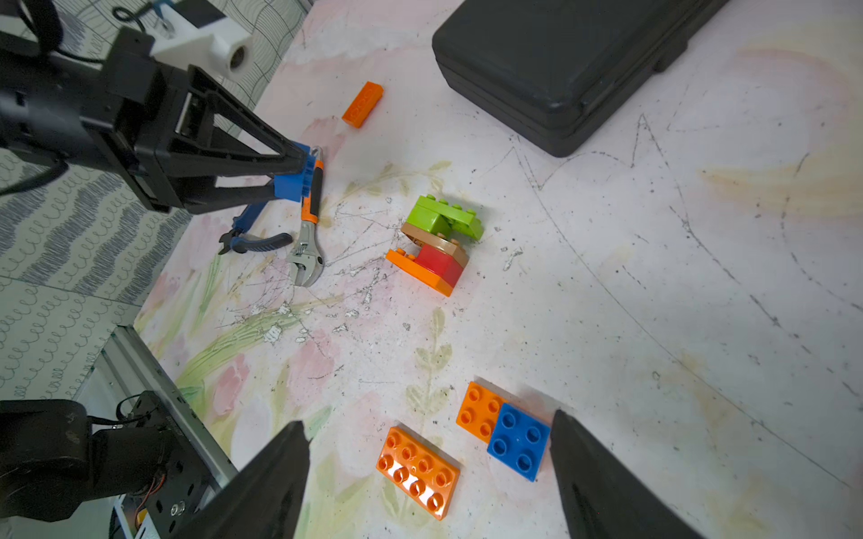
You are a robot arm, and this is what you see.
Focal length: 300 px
**how to center the jaws on the blue square brick at [518, 448]? left or right, up or down, how much
Measure in inches. A rough figure will do.**
2 to the right, 4 down

**Specify the displacement of the fingertips to the loose long orange brick at [418, 472], resolved along the gripper's left-right, up-down and forward-back axes. Measure in inches. A rough figure will do.**
0 to the left, 6 down, 3 forward

**Going 1.3in along the direction the fingers point: short of the blue square brick at [518, 448] still? Yes or no?**
Yes.

